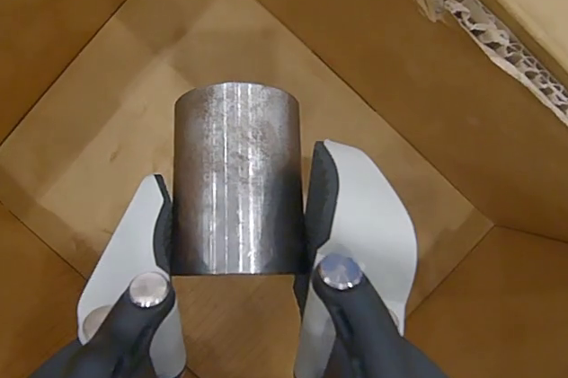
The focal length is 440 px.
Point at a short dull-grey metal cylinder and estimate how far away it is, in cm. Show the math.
Position in the image: (235, 134)
Endpoints: (239, 83), (239, 273)
Size in the image = 273 - 83 = 190 px
True size ≈ 4.8 cm
Distance from the camera = focal length * true size / size in the image = 440 * 4.8 / 190 = 11.1 cm
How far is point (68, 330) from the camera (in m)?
0.236
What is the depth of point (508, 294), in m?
0.237
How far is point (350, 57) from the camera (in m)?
0.250
